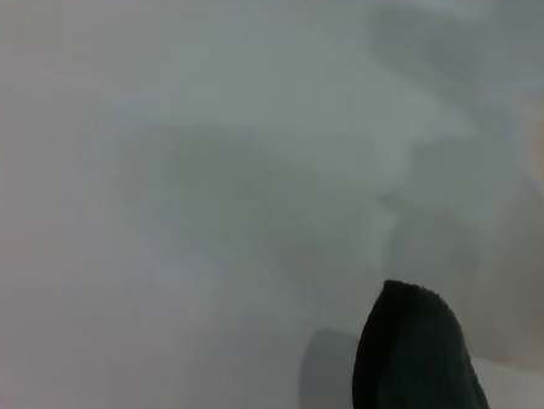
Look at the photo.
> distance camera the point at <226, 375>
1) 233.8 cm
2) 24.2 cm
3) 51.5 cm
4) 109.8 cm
2) 24.2 cm
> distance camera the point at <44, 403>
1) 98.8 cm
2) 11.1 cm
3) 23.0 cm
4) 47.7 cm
3) 23.0 cm
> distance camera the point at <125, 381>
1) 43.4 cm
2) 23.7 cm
2) 23.7 cm
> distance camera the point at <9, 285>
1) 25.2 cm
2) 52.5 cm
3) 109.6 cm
1) 25.2 cm
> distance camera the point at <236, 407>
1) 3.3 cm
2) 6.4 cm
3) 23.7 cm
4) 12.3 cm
3) 23.7 cm
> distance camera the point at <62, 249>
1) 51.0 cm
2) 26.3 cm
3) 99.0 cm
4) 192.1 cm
2) 26.3 cm
